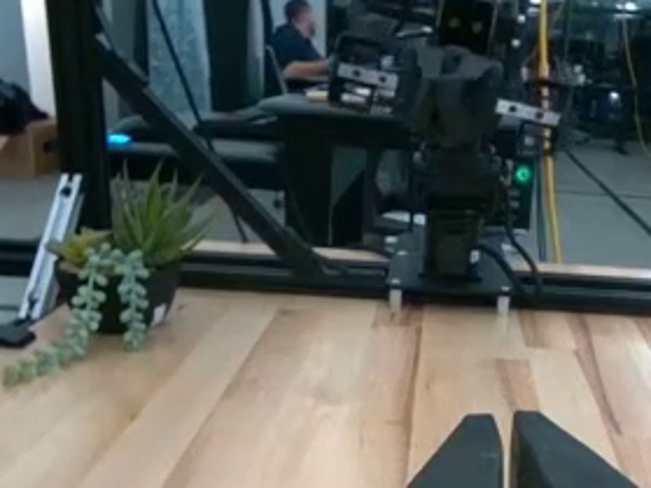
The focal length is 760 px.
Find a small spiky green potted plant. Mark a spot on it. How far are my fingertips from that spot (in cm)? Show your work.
Where the fingertips would meet: at (507, 444), depth ~ 10.9 cm
Small spiky green potted plant: at (117, 262), depth ~ 59.9 cm
Ahead = object depth - fingertip depth = 59.9 - 10.9 = 49.0 cm
Right of the fingertips ~ -26.2 cm
Down from the fingertips ~ -6.1 cm
Straight-line distance = sqrt(ahead**2 + right**2 + down**2) = sqrt(49.0**2 + (-26.2)**2 + (-6.1)**2) = 55.9 cm
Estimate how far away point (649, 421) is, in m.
0.55
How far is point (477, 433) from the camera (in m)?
0.10
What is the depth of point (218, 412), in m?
0.52
